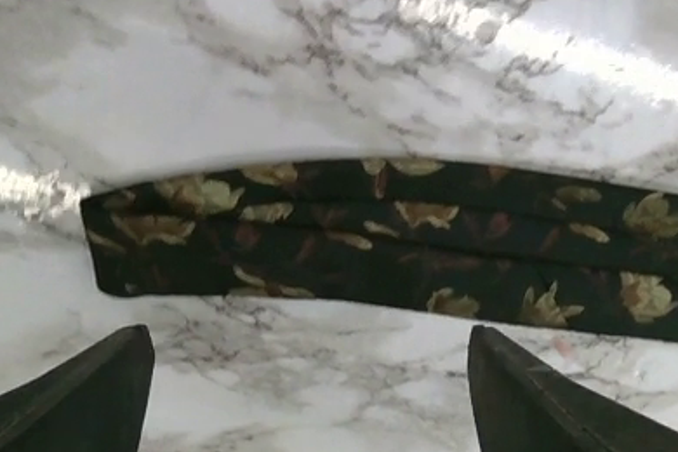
* **the fabric at pixel (456, 239) lateral side relative to the gripper:** Right
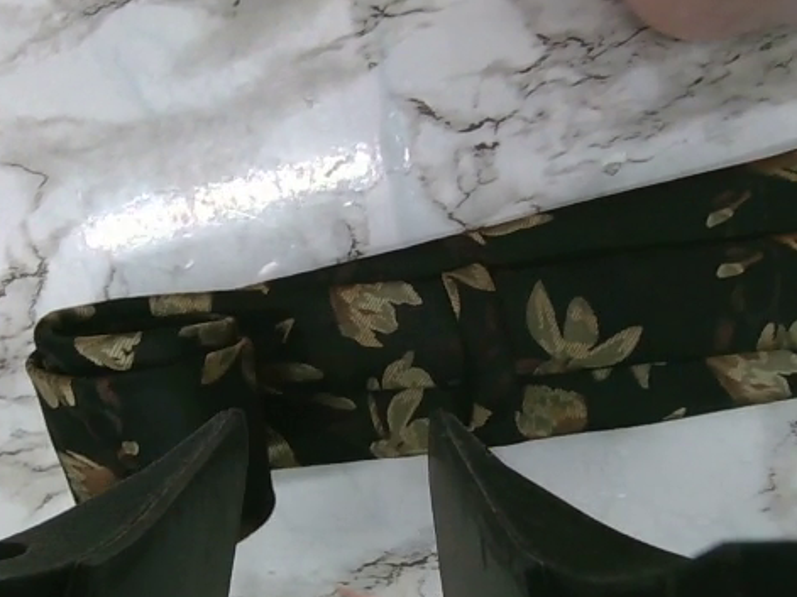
* **the fabric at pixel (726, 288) lateral side relative to the gripper:** Right
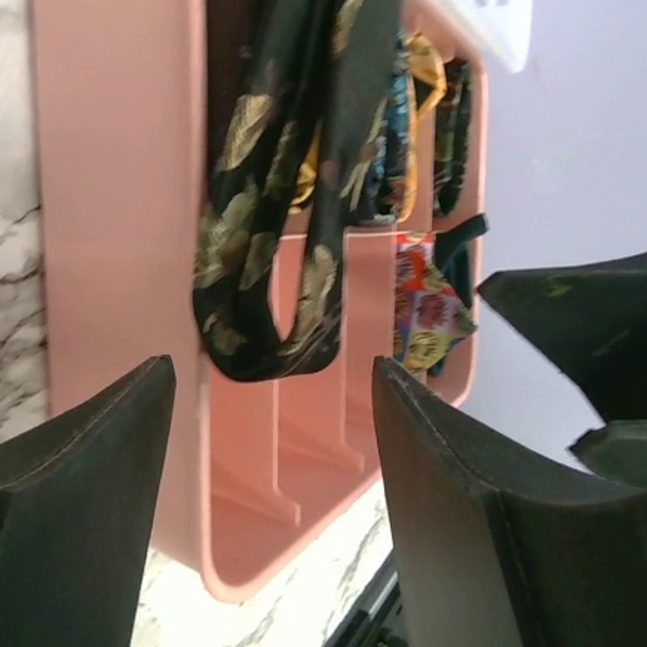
* **the fabric at pixel (321, 61) lateral side relative to the gripper:** Right
